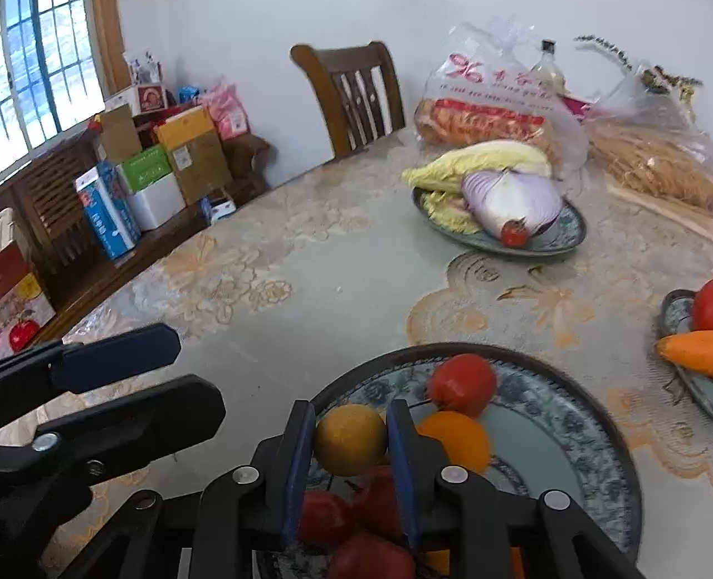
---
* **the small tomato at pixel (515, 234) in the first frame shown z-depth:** 0.235m.
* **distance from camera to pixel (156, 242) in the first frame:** 1.248m.
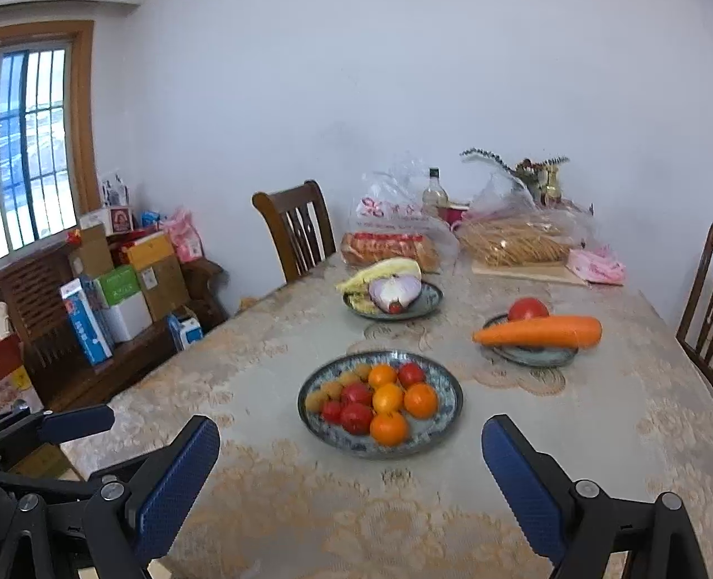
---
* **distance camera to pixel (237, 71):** 1.365m.
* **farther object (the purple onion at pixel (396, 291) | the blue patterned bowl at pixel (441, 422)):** The purple onion.
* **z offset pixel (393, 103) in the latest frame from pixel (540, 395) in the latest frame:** 0.867m.
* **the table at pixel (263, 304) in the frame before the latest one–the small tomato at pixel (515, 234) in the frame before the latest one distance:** 0.194m.
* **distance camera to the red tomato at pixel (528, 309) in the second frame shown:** 0.442m.
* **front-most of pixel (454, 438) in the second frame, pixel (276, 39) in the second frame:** Pixel (454, 438) in the second frame.
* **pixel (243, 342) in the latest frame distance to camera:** 0.514m.
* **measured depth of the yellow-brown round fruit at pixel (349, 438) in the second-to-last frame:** 0.106m.
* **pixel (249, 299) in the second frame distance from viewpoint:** 1.804m.
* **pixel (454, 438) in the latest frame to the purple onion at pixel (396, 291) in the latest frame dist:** 0.280m.
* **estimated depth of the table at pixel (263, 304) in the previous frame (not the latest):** 0.244m.
